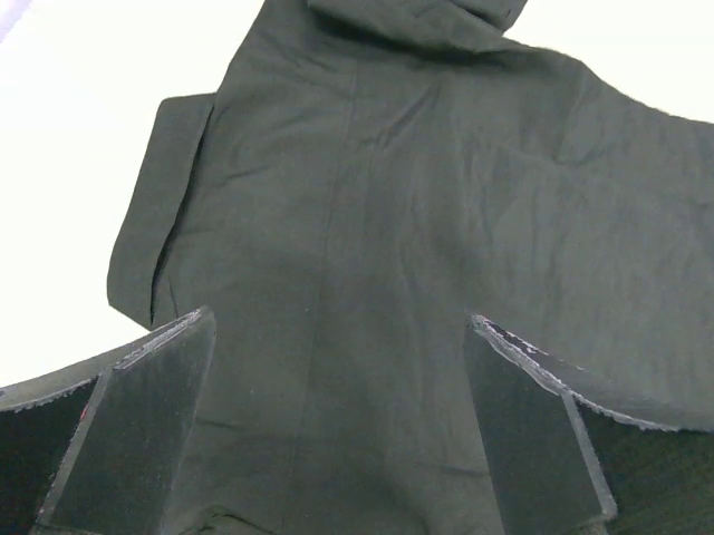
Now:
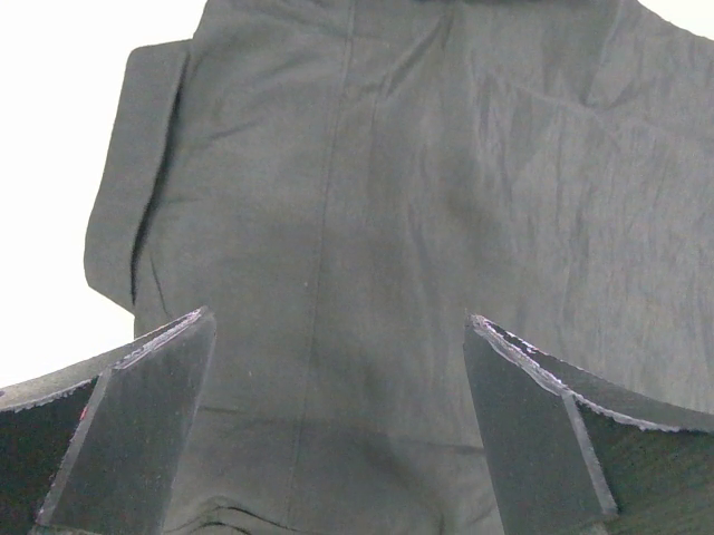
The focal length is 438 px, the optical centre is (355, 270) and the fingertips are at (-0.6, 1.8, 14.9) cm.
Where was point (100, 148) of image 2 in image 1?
[130, 183]
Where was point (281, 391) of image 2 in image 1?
[279, 409]
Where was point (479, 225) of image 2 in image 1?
[463, 263]
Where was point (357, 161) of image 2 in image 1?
[355, 203]
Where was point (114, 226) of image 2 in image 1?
[137, 251]
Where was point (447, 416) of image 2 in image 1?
[435, 437]
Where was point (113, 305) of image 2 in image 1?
[131, 322]
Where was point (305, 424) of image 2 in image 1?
[301, 440]
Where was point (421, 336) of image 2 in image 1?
[410, 361]
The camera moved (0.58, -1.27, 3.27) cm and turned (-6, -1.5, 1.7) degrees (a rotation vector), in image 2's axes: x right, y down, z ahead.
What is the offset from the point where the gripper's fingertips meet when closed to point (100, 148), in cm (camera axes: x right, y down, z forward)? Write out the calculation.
In image 1: (130, 183)
Lens distortion: small
With the camera's turn undone = (130, 183) rotated by (6, 1.5, -1.7) degrees = (136, 142)
Shift in x = 136 - 100 = 36 px
Pixels from centre = 136 - 355 = -219 px
Depth = (focal length * move right - pixels from centre * move ahead) / shift = (438 * 0.58 - (-219) * 3.27) / 36 = (254.04 - (-716.13)) / 36 = 970.17 / 36 = 26.9 cm
Right of the camera ≈ -15.8 cm
Down from the camera ≈ -7.6 cm
From the fingertips = (right, down, depth) - fingertips = (-15.8, -7.6, 26.9) - (-0.6, 1.8, 14.9) = (-15.2, -9.4, 12.0) cm
Would the fingertips close on that exact spot? no
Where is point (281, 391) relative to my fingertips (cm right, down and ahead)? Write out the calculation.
In image 1: (279, 409)
Lens distortion: small
With the camera's turn undone = (279, 409) rotated by (6, 1.5, -1.7) degrees = (296, 361)
Shift in y = 361 - 391 = -30 px
Pixels from centre = 361 - 270 = 91 px
Depth = (focal length * move down - pixels from centre * move ahead) / shift = (438 * (-1.27) - 91 * 3.27) / (-30) = (-556.26 - 297.57) / (-30) = -853.83 / (-30) = 28.5 cm
Right of the camera = (x - centre x) * depth / focal length = (281 - 355) * 28.5 / 438 = -4.8 cm
Down from the camera = (y - centre y) * depth / focal length = (391 - 270) * 28.5 / 438 = 7.9 cm
From the fingertips = (right, down, depth) - fingertips = (-4.8, 7.9, 28.5) - (-0.6, 1.8, 14.9) = (-4.2, 6.1, 13.6) cm
Would the fingertips close on that exact spot? no
